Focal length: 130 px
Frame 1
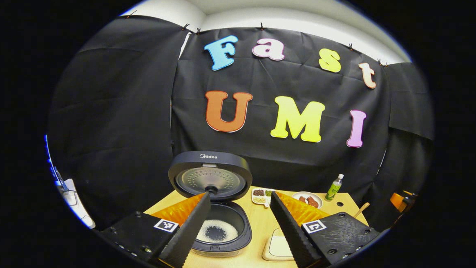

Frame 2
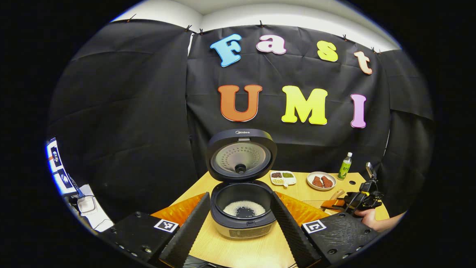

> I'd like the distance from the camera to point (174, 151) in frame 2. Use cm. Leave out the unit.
85.4
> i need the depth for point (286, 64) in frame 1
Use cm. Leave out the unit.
66.7
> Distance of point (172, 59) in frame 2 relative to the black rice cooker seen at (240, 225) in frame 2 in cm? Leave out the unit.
110.0
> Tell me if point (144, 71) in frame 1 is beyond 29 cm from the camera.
yes
